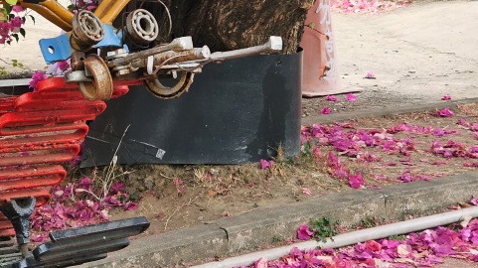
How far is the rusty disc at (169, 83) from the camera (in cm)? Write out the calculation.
Endpoints: (145, 86), (194, 77)
True size ~ 19.8 cm
Size in the image = sqrt((194 - 145)**2 + (86 - 77)**2) = 50 px
Focal length ~ 1290 px
Depth = focal length * true size / size in the image = 1290 * 19.8 / 50 = 510.8 cm
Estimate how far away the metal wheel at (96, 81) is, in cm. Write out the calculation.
Endpoints: (95, 55), (95, 100)
True size ~ 16.3 cm
Size in the image = 100 - 55 = 45 px
Depth = focal length * true size / size in the image = 1290 * 16.3 / 45 = 467.3 cm
